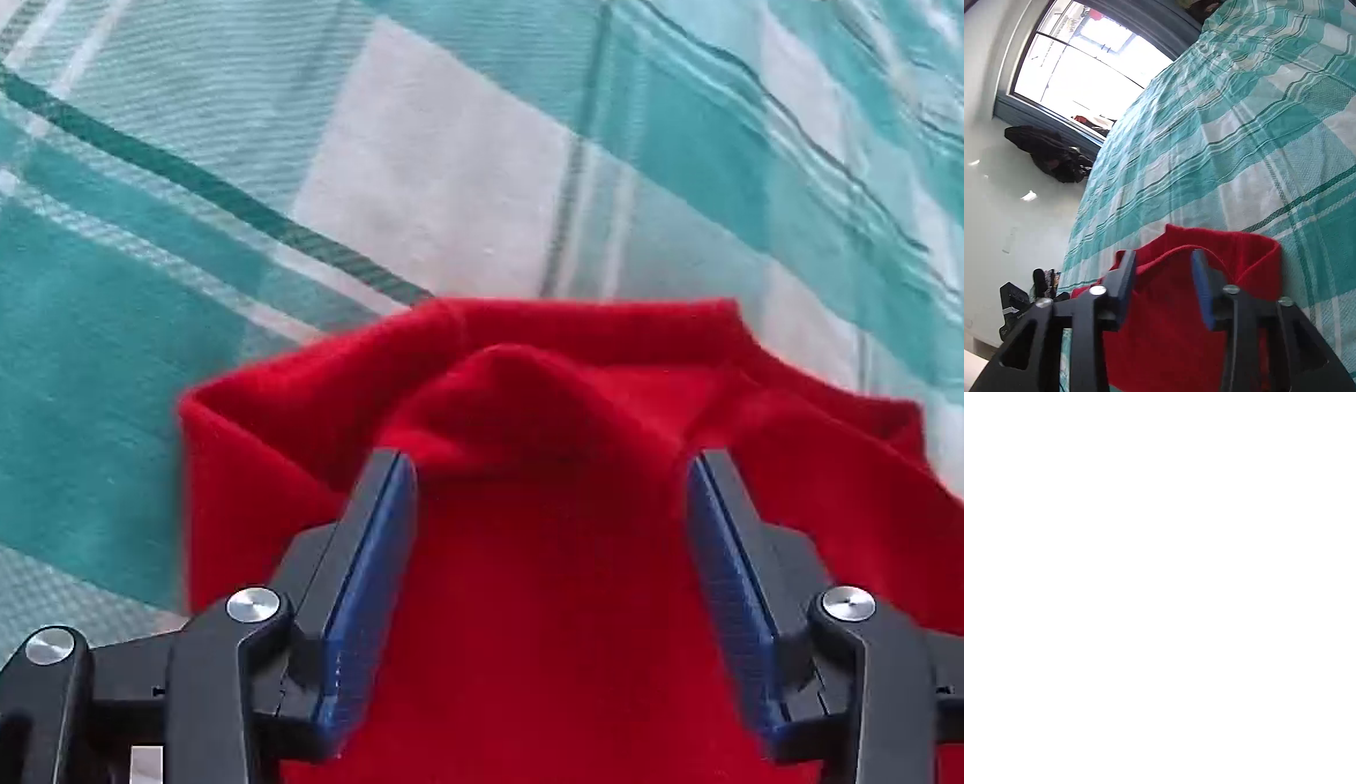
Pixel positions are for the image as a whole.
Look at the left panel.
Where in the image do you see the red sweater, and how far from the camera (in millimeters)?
[559,735], 170 millimeters

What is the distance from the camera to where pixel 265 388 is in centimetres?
15.3

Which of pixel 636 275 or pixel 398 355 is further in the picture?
pixel 636 275

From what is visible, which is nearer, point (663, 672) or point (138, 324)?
point (138, 324)

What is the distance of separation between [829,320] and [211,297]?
0.253 meters

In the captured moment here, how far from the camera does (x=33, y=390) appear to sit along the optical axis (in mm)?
132

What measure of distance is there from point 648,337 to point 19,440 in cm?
17.3

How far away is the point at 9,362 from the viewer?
0.130 m

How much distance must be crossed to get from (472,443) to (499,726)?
0.072 m

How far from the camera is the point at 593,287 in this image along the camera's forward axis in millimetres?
218

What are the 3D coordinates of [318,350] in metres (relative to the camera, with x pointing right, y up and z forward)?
(-0.038, 0.009, 0.163)

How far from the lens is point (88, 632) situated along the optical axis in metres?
0.129

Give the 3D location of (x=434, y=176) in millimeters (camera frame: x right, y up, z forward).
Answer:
(-14, 60, 195)

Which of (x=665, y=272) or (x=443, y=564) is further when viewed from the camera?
(x=665, y=272)

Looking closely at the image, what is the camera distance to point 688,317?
0.217 metres

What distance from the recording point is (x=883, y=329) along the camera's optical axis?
0.319 m

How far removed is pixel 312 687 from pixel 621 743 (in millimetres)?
136

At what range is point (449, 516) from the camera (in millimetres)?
168
